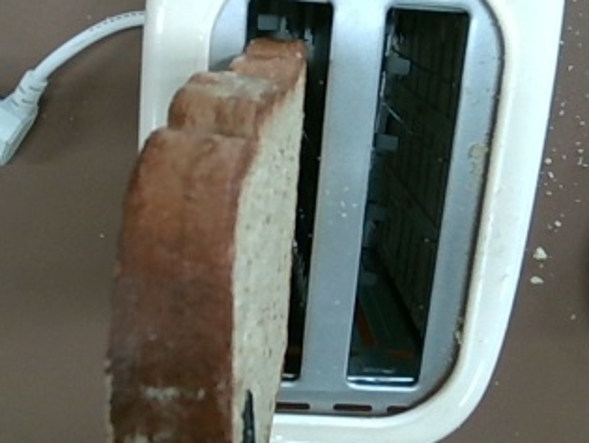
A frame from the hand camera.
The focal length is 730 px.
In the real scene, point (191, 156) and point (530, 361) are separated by 383 mm, point to point.
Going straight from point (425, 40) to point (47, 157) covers 230 mm.
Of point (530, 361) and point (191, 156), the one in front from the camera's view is point (191, 156).
